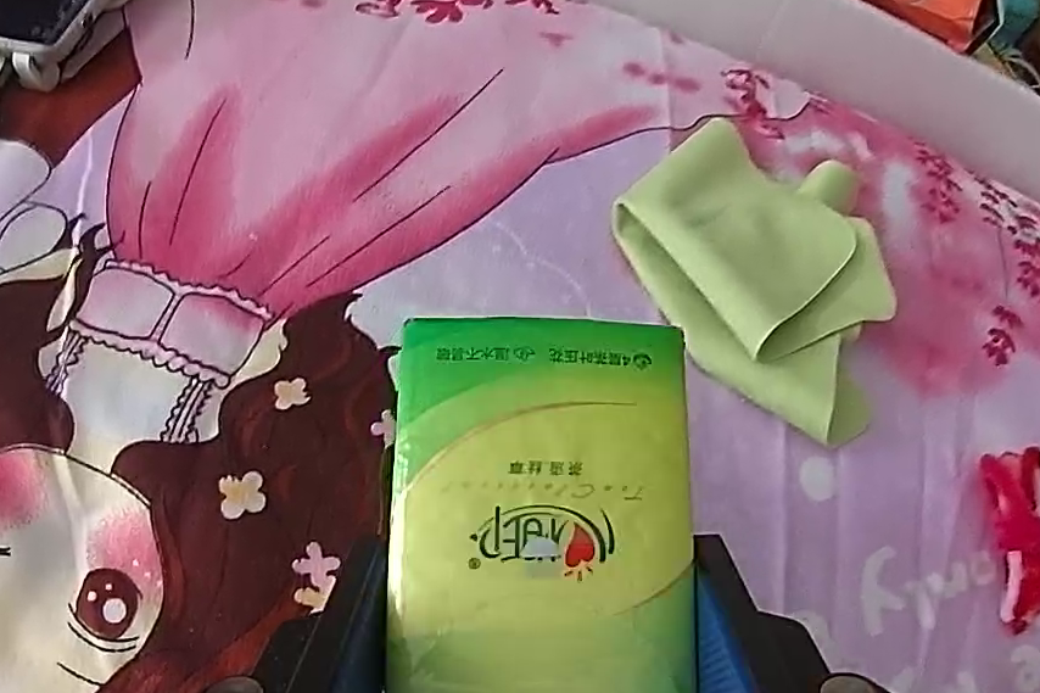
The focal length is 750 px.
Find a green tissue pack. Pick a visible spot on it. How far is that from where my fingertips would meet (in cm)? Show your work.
Where the fingertips would meet: pixel (530, 559), depth ≈ 13.1 cm
Green tissue pack: pixel (537, 562), depth ≈ 10.2 cm
Ahead = object depth - fingertip depth = 10.2 - 13.1 = -2.9 cm
Right of the fingertips ≈ 0.1 cm
Down from the fingertips ≈ -0.7 cm
Total distance = √(ahead² + right² + down²) = √((-2.9)² + 0.1² + (-0.7)²) = 3.0 cm
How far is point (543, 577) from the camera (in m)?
0.101
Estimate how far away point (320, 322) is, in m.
0.204
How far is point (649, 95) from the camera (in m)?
0.276
